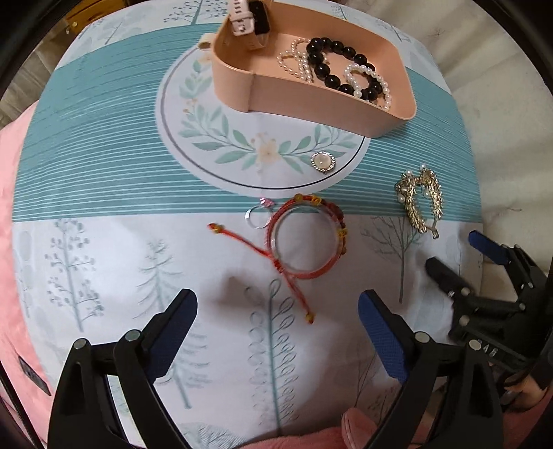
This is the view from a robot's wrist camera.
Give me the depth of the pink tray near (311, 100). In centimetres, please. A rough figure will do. ~13 cm
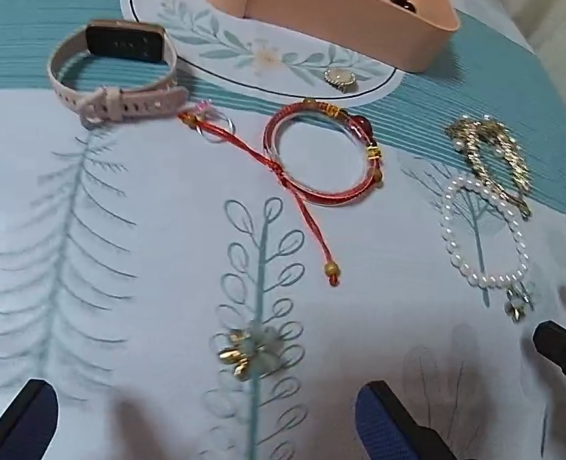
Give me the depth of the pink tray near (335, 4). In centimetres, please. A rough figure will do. ~22 cm
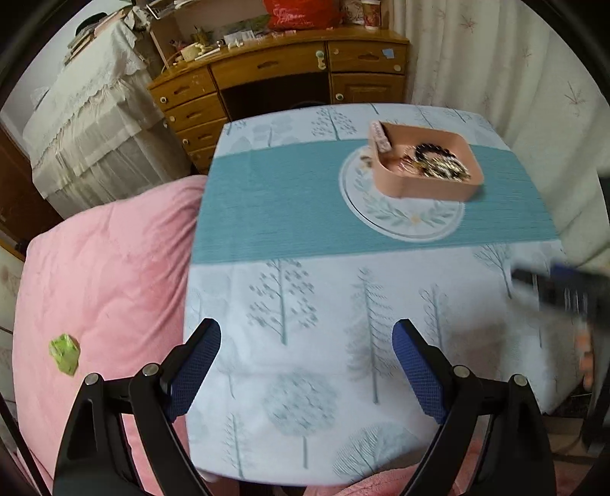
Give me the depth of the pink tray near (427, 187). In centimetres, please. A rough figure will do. ~29 cm
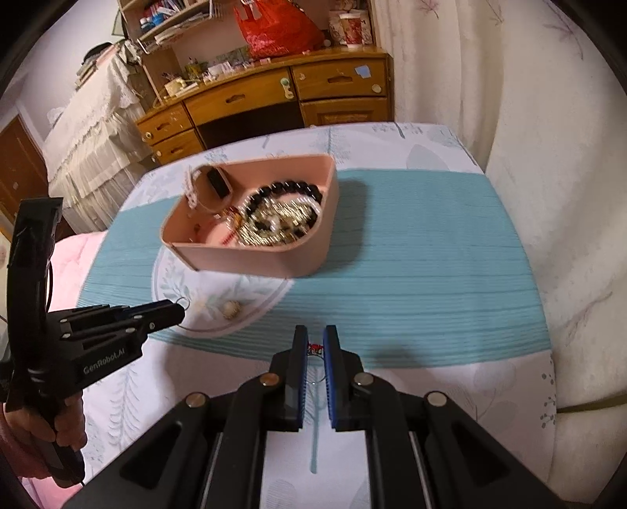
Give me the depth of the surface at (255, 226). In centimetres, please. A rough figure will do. ~23 cm
